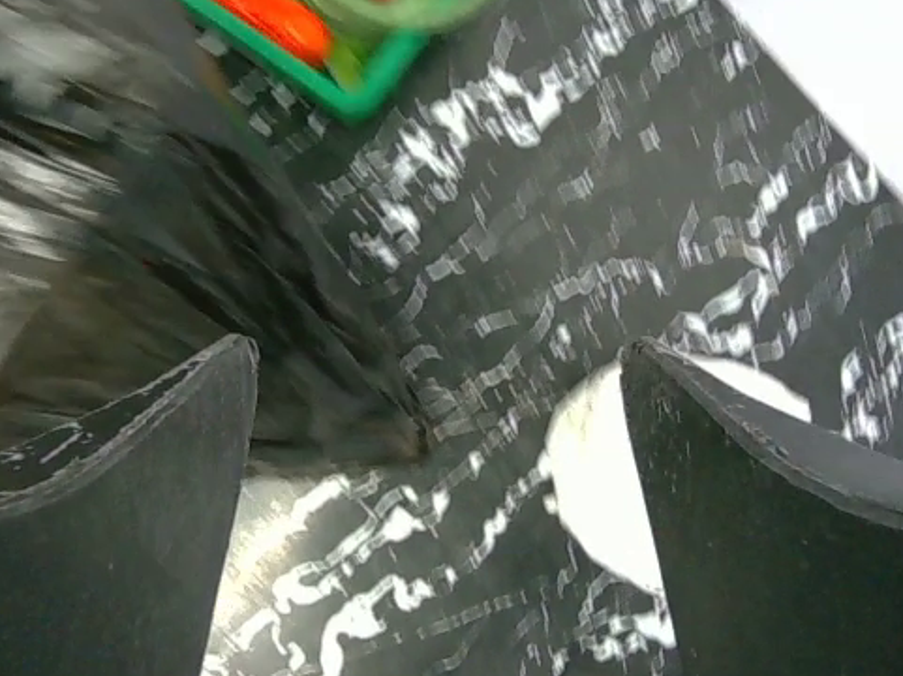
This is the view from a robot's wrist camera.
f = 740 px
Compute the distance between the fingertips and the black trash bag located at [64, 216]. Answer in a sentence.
The black trash bag located at [64, 216] sits 11.4 cm from the gripper's fingertips.
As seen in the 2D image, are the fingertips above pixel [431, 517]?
Yes.
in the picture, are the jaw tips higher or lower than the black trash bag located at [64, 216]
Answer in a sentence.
The jaw tips are lower in the picture.
